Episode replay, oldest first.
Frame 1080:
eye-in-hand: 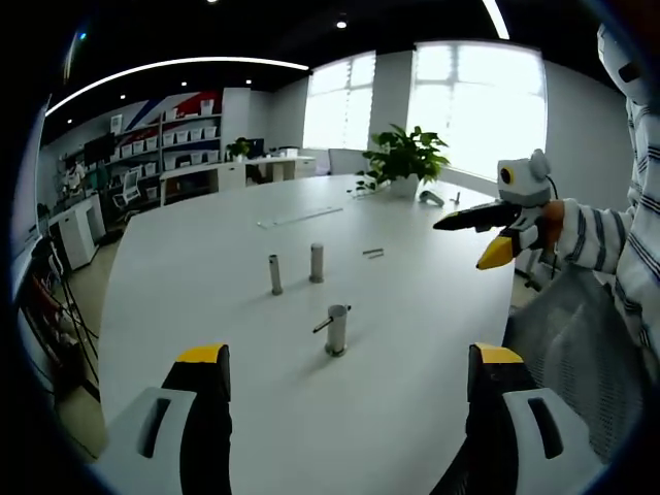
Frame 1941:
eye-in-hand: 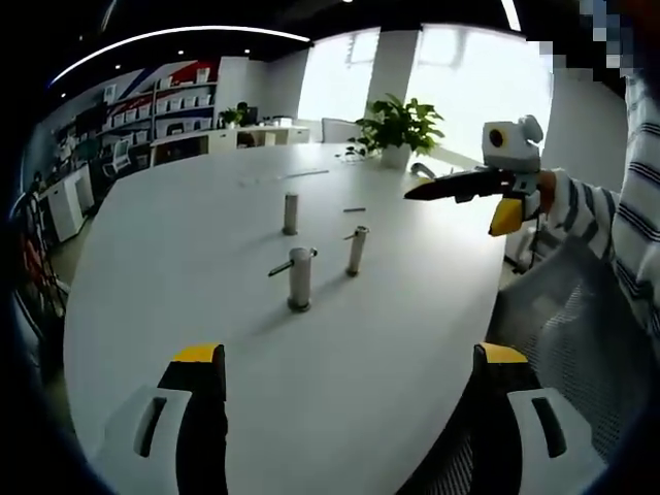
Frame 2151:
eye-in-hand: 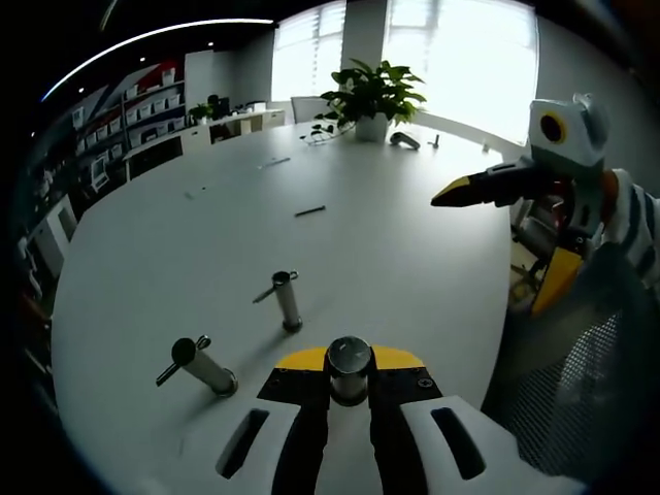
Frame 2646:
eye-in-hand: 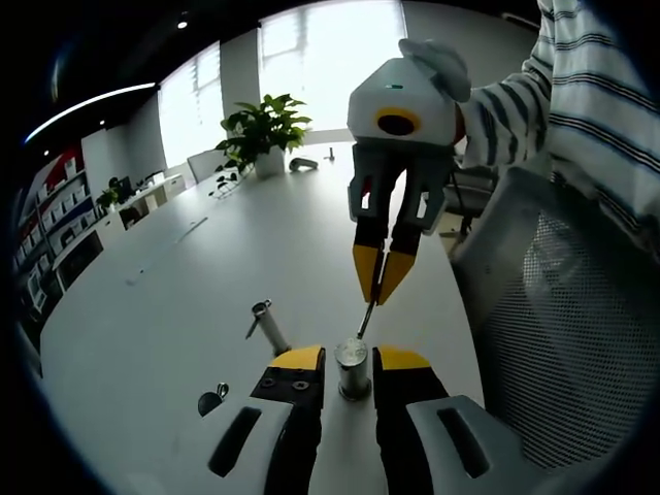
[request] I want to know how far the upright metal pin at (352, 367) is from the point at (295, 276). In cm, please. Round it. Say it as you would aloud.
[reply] Nineteen centimetres
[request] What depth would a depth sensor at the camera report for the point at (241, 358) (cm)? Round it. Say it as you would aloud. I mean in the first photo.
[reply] Twenty-one centimetres
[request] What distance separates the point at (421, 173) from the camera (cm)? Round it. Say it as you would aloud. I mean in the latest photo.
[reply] Fifteen centimetres
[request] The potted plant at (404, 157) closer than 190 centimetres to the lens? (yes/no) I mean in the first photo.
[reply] Yes
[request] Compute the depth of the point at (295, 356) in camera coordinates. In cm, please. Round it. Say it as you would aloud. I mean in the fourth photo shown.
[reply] Nine centimetres
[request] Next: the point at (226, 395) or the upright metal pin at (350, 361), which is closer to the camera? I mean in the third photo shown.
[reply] The upright metal pin at (350, 361)
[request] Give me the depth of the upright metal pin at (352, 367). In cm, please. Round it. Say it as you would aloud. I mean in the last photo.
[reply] Eleven centimetres
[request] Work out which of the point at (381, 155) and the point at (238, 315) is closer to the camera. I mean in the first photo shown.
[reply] The point at (238, 315)
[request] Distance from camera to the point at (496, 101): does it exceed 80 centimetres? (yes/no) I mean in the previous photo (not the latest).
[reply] Yes
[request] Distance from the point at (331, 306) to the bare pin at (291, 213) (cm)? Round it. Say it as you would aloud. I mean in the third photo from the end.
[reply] Sixteen centimetres
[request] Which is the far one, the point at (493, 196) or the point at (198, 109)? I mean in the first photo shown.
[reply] The point at (198, 109)
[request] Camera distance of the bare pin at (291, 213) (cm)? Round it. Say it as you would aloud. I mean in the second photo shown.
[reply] Thirty-one centimetres
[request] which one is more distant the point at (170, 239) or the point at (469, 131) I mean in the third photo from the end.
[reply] The point at (469, 131)
